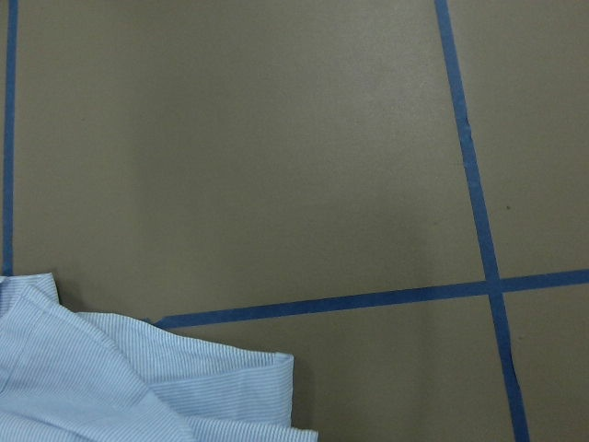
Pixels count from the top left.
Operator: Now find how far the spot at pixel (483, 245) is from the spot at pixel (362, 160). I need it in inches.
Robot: 4 inches
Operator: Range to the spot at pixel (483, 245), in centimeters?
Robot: 32 centimeters
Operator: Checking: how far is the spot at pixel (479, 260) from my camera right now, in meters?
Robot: 0.32 meters
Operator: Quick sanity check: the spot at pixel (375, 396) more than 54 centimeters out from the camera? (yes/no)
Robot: No
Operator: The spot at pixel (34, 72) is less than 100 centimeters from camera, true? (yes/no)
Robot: Yes
